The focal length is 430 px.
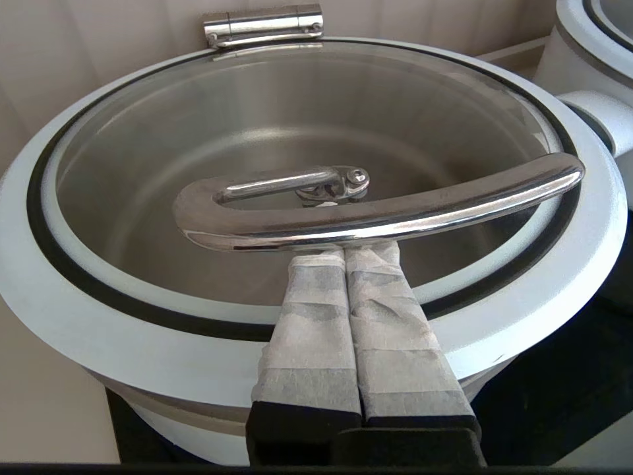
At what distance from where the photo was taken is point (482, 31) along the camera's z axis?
1.895 feet

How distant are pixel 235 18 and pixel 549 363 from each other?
409 mm

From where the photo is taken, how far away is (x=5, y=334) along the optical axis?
33.1 cm

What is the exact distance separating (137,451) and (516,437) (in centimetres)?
25.0

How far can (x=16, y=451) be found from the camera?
10.58 inches

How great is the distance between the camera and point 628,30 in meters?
0.51

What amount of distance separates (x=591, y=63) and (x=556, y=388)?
0.893 ft

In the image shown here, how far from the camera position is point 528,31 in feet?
2.01

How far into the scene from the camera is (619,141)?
34.3 cm

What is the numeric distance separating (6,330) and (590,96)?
52.1cm

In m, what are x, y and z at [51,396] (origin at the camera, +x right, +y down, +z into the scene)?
(-0.189, 0.113, 0.295)

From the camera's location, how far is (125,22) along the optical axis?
15.23 inches

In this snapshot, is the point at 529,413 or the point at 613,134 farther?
the point at 613,134

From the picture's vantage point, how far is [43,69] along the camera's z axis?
1.248 feet

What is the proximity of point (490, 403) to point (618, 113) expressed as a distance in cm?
25.3

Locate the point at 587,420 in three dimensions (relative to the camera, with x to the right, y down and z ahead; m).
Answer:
(0.185, 0.125, 0.294)

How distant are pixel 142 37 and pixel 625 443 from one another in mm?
506

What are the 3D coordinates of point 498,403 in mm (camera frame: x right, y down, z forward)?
(127, 116, 300)

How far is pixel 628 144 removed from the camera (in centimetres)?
34.9
